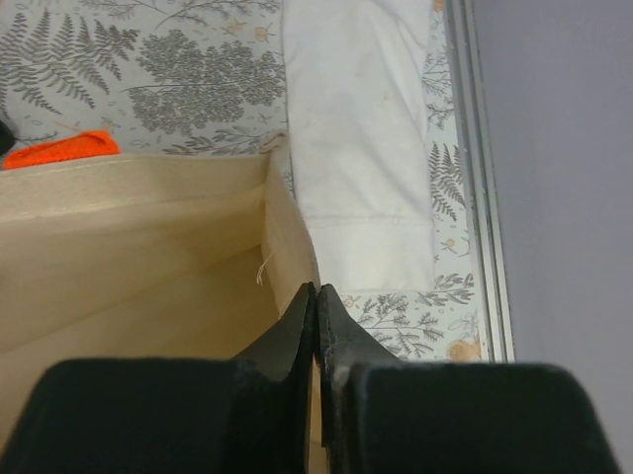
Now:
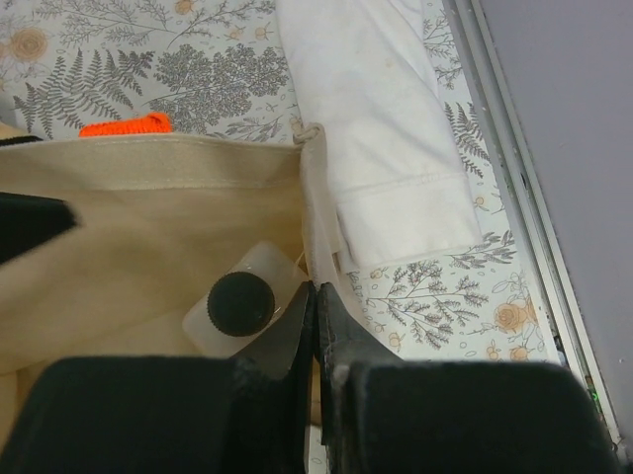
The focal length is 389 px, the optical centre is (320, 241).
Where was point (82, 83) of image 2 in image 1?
[48, 52]
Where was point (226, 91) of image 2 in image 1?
[218, 92]
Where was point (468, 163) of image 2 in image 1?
[445, 205]
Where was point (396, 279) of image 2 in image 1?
[365, 310]
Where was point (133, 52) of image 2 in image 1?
[113, 27]
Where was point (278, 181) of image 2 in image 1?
moved
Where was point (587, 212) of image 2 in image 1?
[537, 264]
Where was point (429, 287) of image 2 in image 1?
[394, 320]
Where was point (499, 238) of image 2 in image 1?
[462, 280]
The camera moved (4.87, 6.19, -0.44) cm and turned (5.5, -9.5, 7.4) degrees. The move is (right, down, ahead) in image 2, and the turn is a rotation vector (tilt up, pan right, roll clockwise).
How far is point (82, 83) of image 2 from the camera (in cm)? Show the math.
In image 1: (48, 52)
Lens distortion: small
With the camera's turn undone = (48, 52) rotated by (-5.5, 9.5, -7.4) degrees = (126, 139)
Disparity in y = 139 - 83 = 56 px
Pixels from centre = 139 - 241 = -102 px
Depth = (focal length * move down - pixels from centre * move ahead) / disparity = (389 * 6.19 - (-102) * (-0.44)) / 56 = (2407.91 - 44.88) / 56 = 2363.03 / 56 = 42.2 cm
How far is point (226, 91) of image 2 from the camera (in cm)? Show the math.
In image 1: (218, 92)
Lens distortion: small
With the camera's turn undone = (218, 92) rotated by (-5.5, 9.5, -7.4) degrees = (272, 147)
Disparity in y = 147 - 91 = 56 px
Pixels from centre = 147 - 241 = -94 px
Depth = (focal length * move down - pixels from centre * move ahead) / disparity = (389 * 6.19 - (-94) * (-0.44)) / 56 = (2407.91 - 41.36) / 56 = 2366.55 / 56 = 42.3 cm
